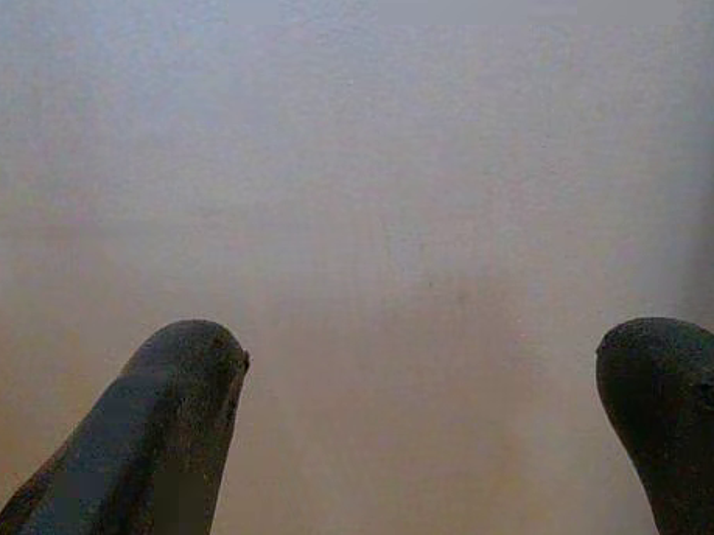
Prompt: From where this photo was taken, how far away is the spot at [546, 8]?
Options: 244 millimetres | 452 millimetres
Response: 244 millimetres

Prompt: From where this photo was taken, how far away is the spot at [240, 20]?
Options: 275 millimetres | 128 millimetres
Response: 275 millimetres

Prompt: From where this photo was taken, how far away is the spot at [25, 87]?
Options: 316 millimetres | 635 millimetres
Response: 316 millimetres

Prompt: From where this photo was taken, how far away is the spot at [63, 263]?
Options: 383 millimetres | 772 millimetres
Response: 383 millimetres

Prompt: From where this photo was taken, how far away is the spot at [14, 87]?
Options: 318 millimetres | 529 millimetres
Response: 318 millimetres

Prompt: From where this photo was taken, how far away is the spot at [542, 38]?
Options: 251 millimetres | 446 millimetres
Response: 251 millimetres

